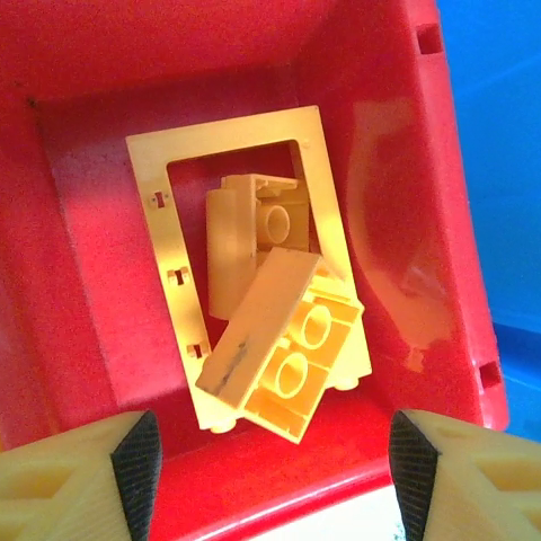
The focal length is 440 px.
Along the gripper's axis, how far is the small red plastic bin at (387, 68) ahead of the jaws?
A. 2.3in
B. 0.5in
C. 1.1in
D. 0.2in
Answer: A
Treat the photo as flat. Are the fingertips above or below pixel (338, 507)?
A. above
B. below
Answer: A
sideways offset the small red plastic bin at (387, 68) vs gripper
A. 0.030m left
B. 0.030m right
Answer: B
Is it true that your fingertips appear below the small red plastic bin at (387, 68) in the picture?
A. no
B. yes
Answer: B
